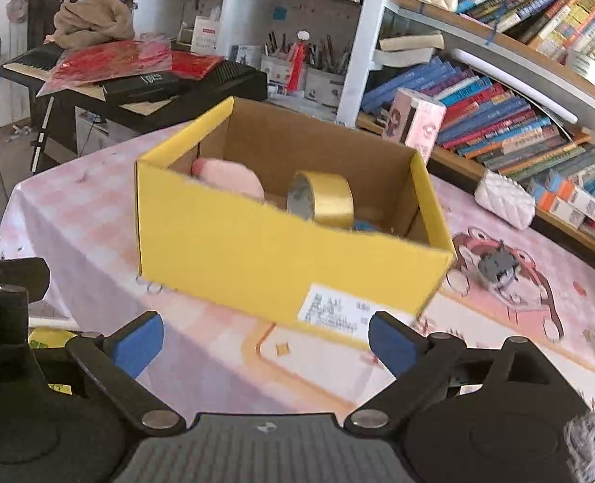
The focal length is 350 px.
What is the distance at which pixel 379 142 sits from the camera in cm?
41.6

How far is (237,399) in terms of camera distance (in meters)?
0.274

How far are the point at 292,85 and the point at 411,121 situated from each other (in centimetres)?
37.2

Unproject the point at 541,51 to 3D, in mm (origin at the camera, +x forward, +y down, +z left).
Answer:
(545, -392, -534)

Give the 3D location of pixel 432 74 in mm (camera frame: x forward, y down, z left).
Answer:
(697, -370, -310)

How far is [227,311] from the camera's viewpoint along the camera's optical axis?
0.306m

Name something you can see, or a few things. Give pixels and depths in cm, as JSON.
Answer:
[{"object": "white quilted pouch", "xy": [506, 200], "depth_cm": 59.1}, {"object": "pink checked tablecloth", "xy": [77, 224], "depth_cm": 34.2}, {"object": "yellow cardboard box", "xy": [268, 258], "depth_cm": 26.6}]

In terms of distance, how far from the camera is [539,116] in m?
0.616

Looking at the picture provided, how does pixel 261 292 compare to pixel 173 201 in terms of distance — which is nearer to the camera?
pixel 173 201

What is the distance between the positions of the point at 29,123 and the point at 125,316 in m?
2.688

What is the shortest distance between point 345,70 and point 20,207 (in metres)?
0.850

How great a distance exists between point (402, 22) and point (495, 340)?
730 mm

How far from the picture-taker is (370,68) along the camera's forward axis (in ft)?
2.303

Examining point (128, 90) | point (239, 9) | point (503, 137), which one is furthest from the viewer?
point (239, 9)

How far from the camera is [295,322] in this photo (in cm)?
30.2

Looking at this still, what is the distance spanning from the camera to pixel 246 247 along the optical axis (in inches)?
10.36

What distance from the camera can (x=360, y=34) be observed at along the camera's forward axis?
2.110 ft

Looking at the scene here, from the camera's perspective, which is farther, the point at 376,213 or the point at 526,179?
the point at 526,179
